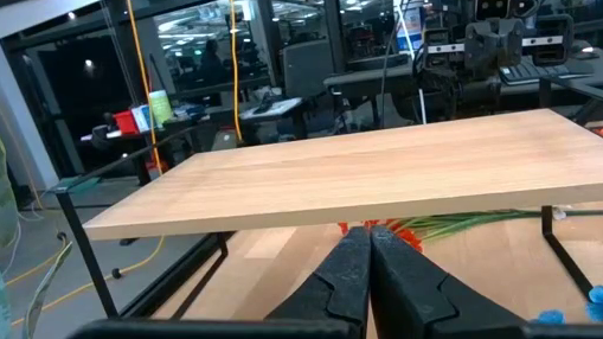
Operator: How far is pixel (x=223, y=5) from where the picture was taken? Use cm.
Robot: 377.7
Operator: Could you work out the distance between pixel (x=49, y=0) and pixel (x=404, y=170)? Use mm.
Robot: 4714
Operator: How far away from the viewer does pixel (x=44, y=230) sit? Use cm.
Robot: 363.5
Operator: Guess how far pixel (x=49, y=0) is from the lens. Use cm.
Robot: 390.6
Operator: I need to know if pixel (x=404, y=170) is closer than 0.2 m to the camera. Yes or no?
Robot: No
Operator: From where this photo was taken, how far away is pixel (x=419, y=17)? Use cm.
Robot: 141.8
